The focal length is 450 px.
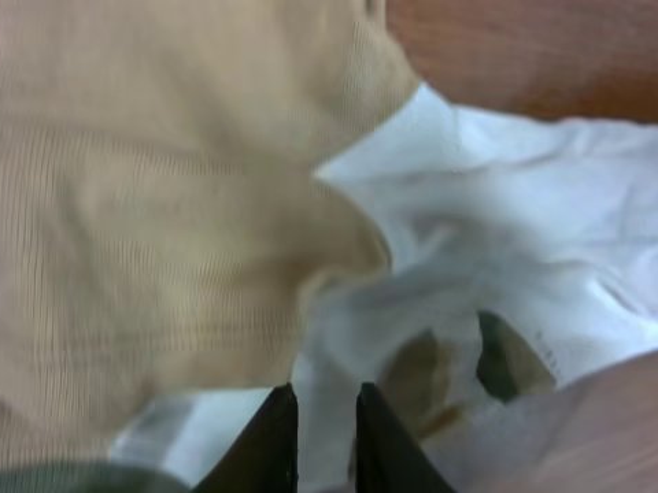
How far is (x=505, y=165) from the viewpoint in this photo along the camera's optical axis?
5.72 inches

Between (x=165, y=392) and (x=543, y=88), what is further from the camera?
(x=543, y=88)

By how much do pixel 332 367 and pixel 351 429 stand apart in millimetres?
21

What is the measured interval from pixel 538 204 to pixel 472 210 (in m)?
0.028

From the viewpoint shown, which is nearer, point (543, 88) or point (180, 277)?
point (180, 277)

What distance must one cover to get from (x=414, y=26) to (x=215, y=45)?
61 mm

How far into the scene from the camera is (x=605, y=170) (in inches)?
6.42

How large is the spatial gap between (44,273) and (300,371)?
0.220 ft

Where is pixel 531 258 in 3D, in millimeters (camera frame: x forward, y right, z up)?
(158, 72, -4)

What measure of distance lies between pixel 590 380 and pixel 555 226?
3.33 inches

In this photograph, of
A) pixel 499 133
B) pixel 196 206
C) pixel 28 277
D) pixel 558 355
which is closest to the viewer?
pixel 28 277

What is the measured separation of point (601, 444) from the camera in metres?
0.207

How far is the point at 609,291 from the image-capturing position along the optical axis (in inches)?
6.95

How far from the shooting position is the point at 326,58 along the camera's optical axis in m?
0.119

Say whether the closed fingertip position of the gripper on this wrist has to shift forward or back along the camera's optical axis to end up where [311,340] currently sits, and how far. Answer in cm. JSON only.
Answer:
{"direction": "forward", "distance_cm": 2.9}

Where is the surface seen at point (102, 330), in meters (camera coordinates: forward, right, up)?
(0.097, -0.050, -0.018)

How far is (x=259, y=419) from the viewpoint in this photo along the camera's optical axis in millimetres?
75

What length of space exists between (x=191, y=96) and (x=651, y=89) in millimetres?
188

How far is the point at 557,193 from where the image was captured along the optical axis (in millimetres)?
154

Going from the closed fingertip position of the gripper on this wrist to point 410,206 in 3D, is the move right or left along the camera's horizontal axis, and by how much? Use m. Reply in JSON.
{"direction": "right", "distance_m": 0.025}

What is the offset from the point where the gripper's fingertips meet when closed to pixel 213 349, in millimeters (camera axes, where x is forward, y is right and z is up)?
(14, -28, 8)

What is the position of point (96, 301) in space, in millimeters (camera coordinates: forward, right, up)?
(97, -51, -12)

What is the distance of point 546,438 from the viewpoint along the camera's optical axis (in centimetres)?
18.9

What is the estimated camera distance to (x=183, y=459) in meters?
0.110

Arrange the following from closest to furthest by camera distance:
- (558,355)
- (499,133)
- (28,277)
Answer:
(28,277) < (499,133) < (558,355)

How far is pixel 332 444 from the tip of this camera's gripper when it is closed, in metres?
0.044

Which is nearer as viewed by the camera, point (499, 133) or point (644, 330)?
point (499, 133)
